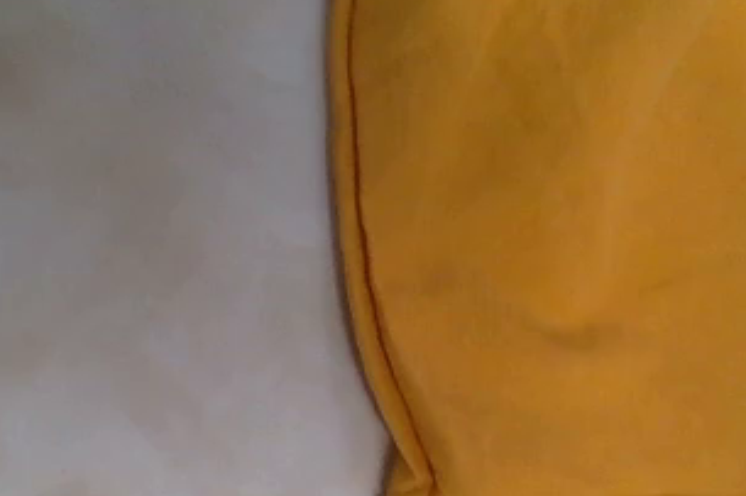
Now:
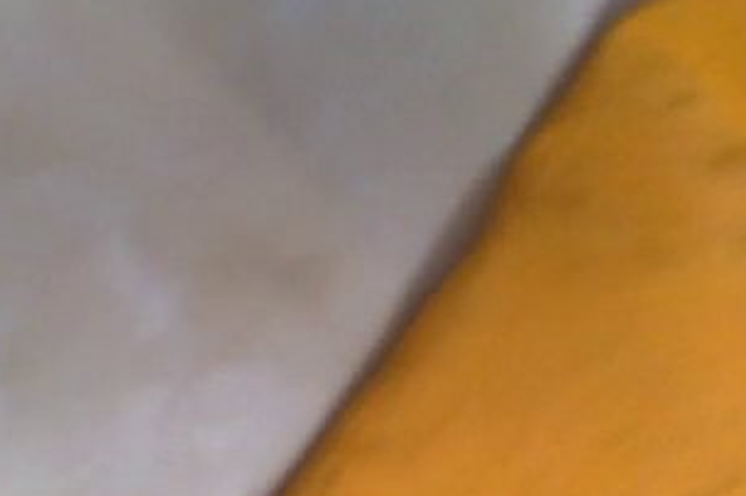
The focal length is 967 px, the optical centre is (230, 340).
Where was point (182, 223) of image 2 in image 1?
out of view
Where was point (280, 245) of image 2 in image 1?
out of view
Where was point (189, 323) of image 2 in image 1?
out of view
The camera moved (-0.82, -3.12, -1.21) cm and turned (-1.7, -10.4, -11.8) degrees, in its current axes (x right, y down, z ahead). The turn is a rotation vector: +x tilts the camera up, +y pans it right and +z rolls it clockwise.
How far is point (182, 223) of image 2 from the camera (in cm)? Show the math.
Same point in image 1: out of view, so can't triangulate
Depth ≈ 12.8 cm
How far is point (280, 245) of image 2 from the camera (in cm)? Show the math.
Same point in image 1: out of view, so can't triangulate
Depth ≈ 13.3 cm
